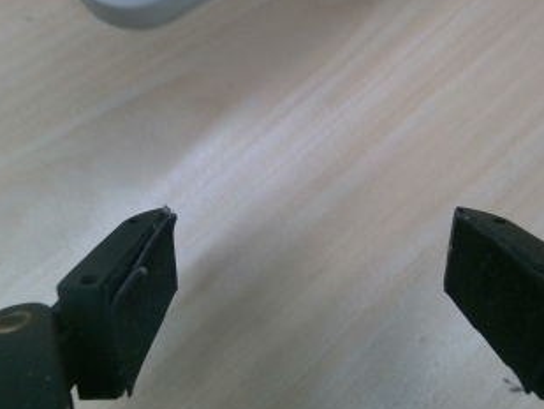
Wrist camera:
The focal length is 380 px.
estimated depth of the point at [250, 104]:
15 centimetres.
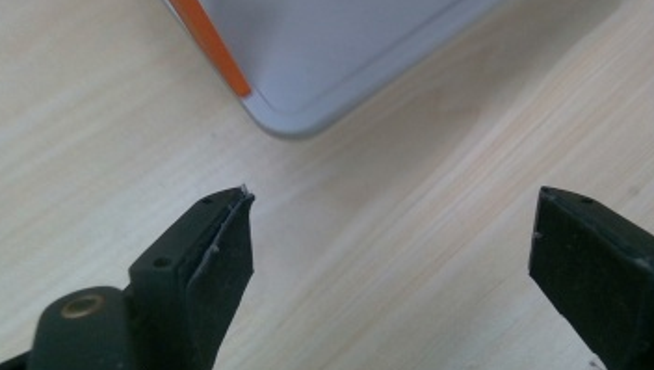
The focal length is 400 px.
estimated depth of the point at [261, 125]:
20 centimetres.
